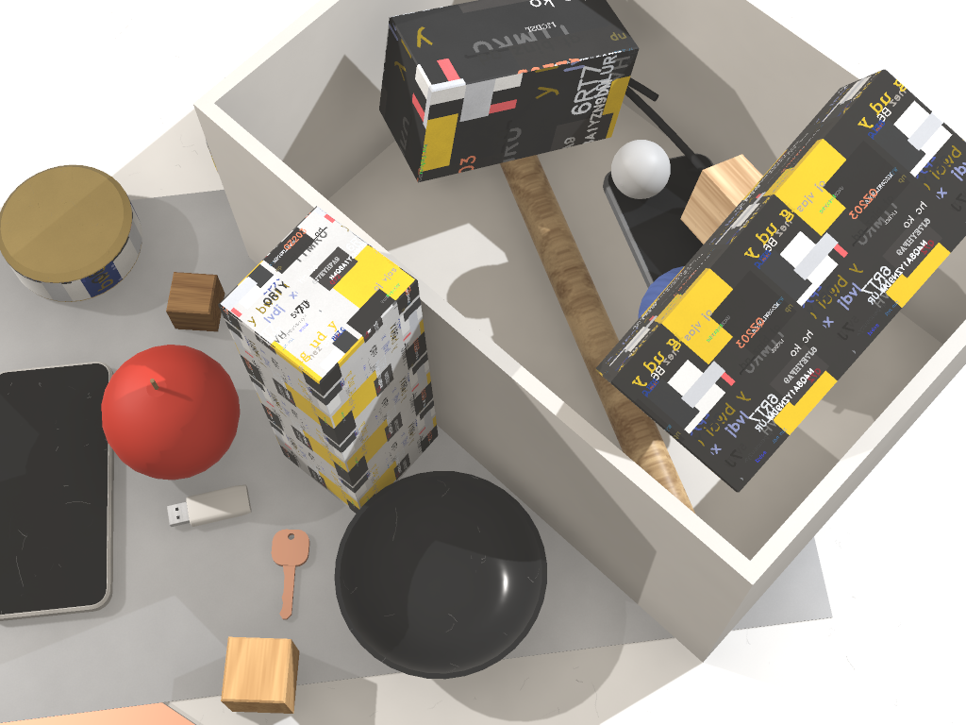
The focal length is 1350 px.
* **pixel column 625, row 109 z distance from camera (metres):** 0.910
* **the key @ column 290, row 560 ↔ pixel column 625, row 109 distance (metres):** 0.375
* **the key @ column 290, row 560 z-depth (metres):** 0.786
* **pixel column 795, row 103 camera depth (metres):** 0.772
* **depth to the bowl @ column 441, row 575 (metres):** 0.780
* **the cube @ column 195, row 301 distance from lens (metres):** 0.829
